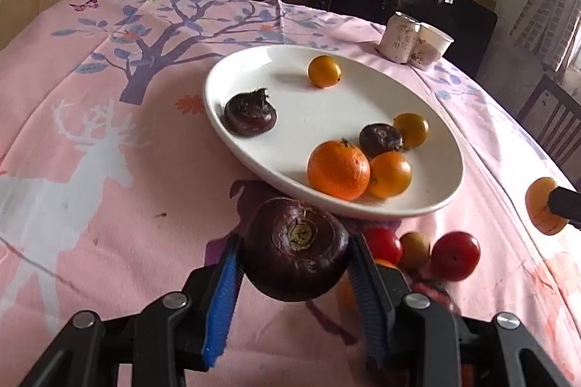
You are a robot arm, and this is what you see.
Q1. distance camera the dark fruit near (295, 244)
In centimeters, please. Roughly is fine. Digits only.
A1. 11

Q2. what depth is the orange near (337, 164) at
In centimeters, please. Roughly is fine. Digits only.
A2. 21

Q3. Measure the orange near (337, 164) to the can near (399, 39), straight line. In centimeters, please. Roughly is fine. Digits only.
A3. 43

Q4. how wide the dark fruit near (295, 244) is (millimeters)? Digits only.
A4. 39

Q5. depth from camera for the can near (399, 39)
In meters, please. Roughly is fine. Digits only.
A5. 0.52

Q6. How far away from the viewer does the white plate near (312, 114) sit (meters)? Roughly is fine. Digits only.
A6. 0.31

